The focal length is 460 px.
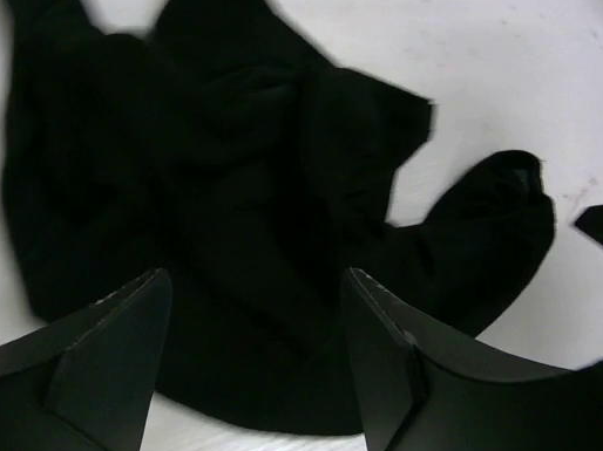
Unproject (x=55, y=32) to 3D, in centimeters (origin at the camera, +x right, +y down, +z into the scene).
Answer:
(-11.5, -9.1, 20.5)

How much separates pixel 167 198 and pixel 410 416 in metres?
0.161

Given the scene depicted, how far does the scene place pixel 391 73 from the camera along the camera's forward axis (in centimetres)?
29.9

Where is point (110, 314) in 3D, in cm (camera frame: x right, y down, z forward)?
(-4.3, 2.0, 9.9)

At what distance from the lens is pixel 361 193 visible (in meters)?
0.256

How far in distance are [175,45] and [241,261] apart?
0.387 ft

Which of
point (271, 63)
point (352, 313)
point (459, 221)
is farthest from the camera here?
point (459, 221)

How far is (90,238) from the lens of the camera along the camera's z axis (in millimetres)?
200

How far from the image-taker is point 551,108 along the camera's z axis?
0.367 metres

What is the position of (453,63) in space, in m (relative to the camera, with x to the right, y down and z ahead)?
(0.105, -0.112, 0.325)

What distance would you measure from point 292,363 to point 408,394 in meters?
0.154

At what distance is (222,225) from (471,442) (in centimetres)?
17.9

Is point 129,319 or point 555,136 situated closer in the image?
point 129,319

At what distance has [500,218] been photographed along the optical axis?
296 millimetres

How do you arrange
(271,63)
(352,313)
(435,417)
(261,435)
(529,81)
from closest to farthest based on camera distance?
1. (435,417)
2. (352,313)
3. (261,435)
4. (271,63)
5. (529,81)

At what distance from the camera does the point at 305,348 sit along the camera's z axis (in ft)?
0.751

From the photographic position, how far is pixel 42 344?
0.081 m

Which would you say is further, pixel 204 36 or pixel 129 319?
pixel 204 36

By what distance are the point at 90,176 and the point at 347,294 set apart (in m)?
0.131

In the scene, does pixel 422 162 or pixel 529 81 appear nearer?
pixel 422 162

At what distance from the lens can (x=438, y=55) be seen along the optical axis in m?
0.320

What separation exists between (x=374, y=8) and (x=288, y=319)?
20.8 centimetres

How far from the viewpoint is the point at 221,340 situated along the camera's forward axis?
21.9 centimetres
